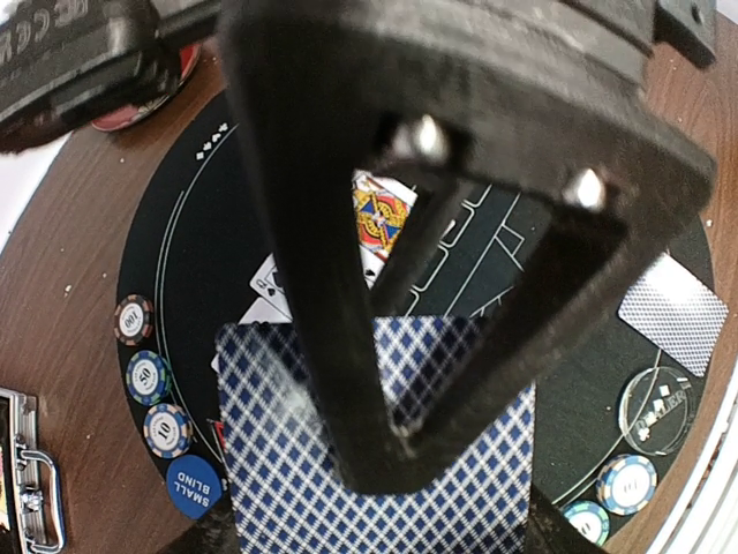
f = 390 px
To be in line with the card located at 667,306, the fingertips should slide 20.2cm to the right.
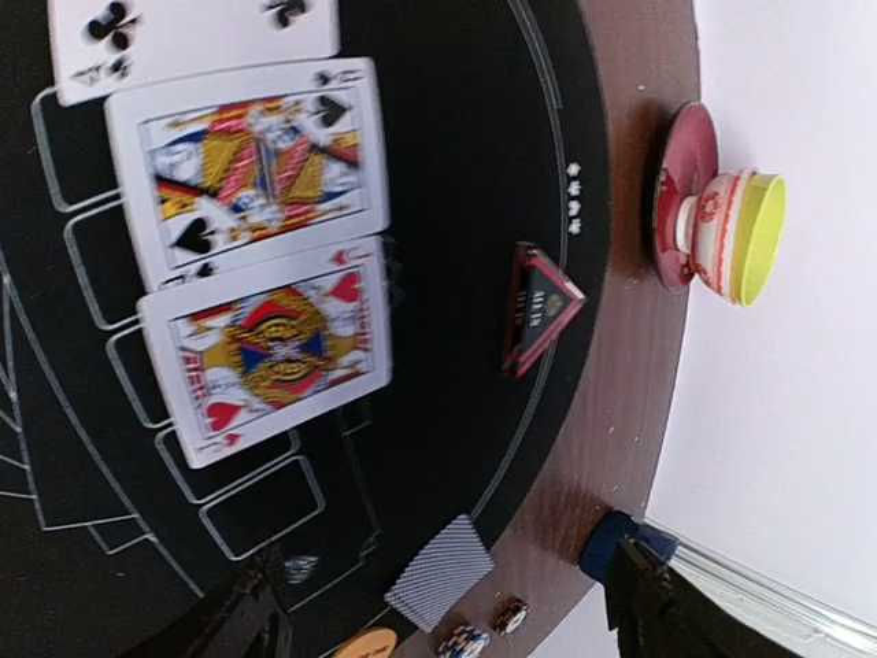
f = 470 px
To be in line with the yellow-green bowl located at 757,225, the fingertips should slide 21.6cm to the right.
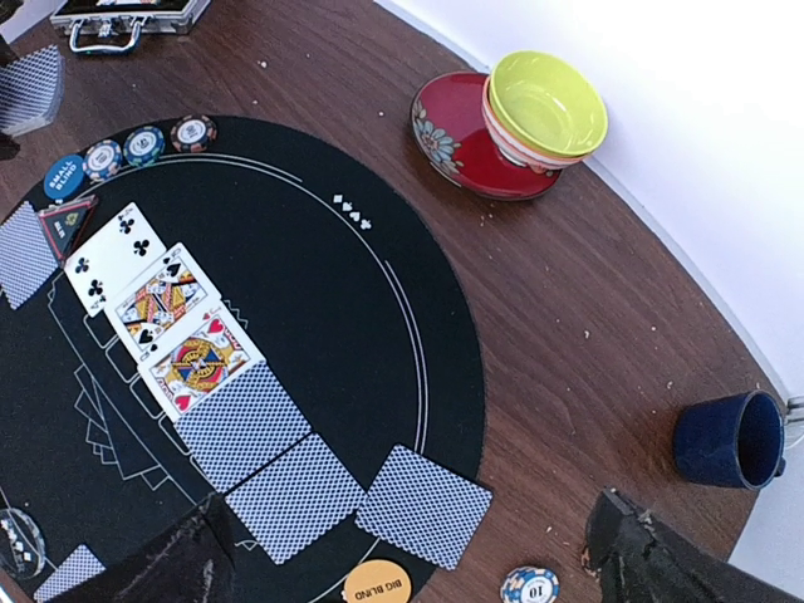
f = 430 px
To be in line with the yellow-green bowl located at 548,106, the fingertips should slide 13.0cm to the right.
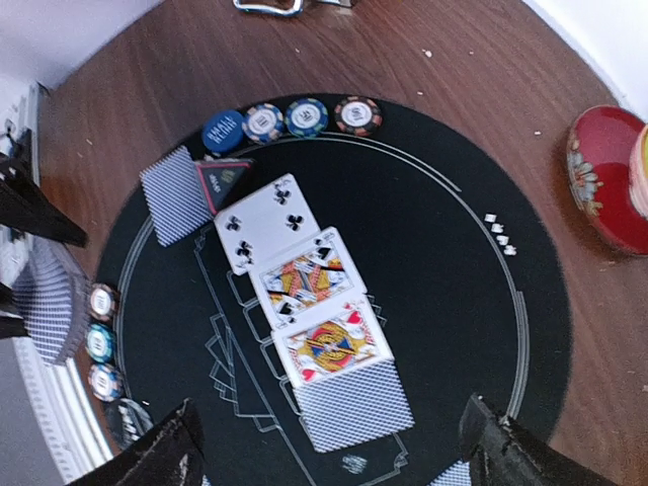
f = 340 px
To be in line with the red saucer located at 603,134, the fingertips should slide 27.6cm to the right.
